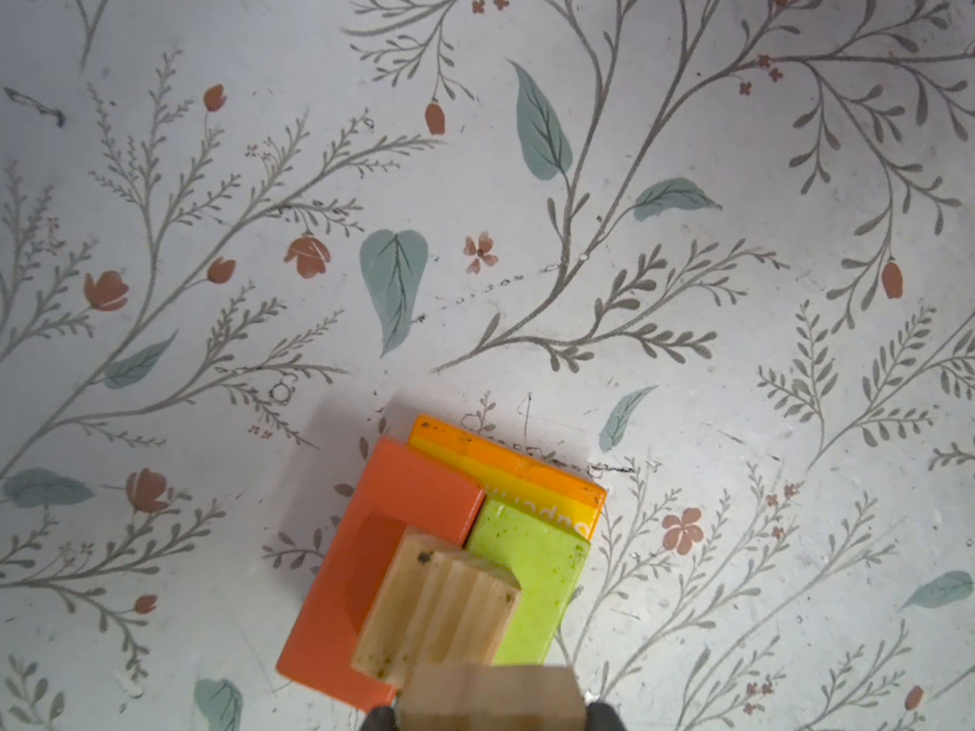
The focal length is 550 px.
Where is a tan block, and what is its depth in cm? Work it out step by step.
Location: (438, 622)
Opposite edges: (376, 595), (497, 649)
Size in pixels = √((497 − 376)² + (649 − 595)²) = 133 px
Physical size ≈ 3.0 cm
Distance from the camera = focal length × physical size ÷ size in pixels = 550 × 3.0 ÷ 133 = 12.4 cm
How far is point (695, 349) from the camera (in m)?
0.172
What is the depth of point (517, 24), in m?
0.162
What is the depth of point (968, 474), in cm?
18.5
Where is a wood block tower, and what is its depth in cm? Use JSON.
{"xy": [447, 558], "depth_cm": 12.4}
